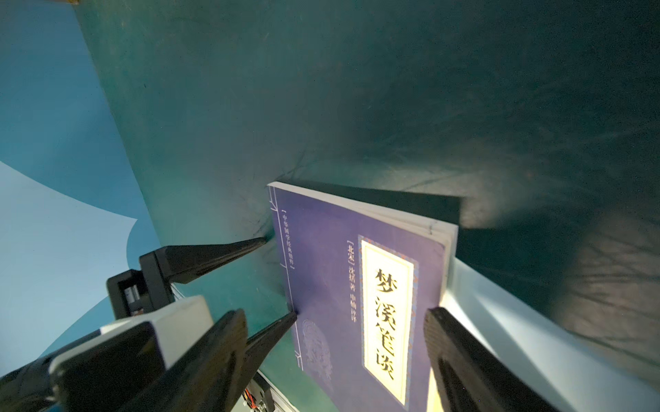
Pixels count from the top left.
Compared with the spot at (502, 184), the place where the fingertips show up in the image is lower.
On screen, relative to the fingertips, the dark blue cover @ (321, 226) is higher.
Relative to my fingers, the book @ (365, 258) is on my right.
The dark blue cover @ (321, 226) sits 6 cm from the gripper's fingertips.
